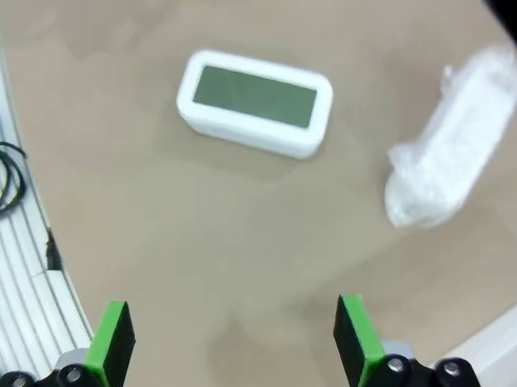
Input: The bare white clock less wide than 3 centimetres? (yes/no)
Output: no
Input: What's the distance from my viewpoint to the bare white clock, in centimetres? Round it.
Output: approximately 33 centimetres
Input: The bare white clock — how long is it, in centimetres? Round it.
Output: approximately 14 centimetres
